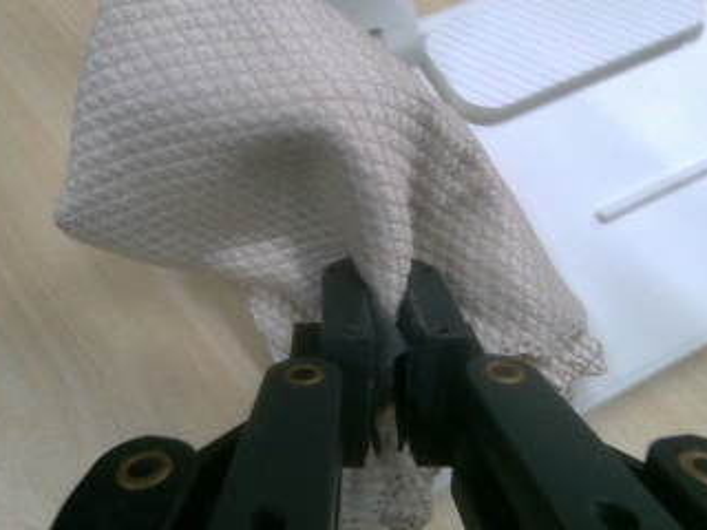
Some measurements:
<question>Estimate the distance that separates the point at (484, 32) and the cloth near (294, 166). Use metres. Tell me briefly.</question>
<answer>It comes to 0.10 m.</answer>
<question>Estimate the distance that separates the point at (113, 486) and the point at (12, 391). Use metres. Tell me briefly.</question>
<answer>It comes to 0.10 m.</answer>
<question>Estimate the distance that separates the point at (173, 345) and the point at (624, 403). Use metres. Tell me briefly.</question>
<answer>It comes to 0.12 m.</answer>
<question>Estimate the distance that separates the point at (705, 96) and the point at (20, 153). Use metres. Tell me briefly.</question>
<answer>It comes to 0.22 m.</answer>
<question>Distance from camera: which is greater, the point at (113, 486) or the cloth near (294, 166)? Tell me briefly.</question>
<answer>The farther one is the cloth near (294, 166).</answer>
